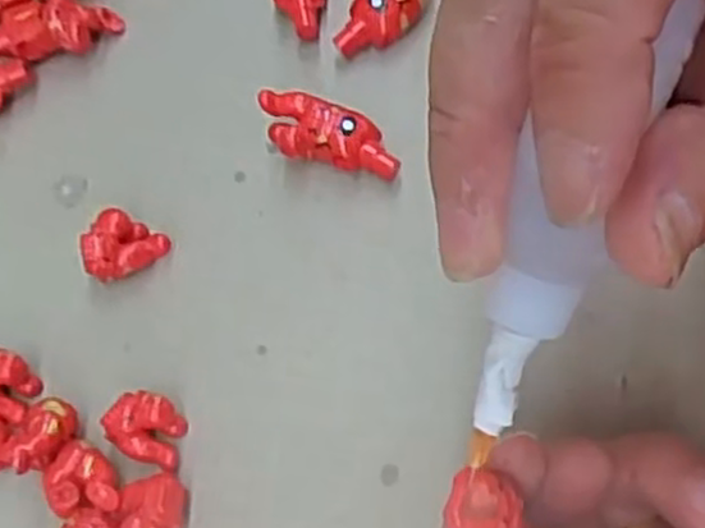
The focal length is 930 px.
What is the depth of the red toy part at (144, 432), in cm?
25.7
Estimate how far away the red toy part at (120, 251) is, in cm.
27.1
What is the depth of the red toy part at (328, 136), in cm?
27.3
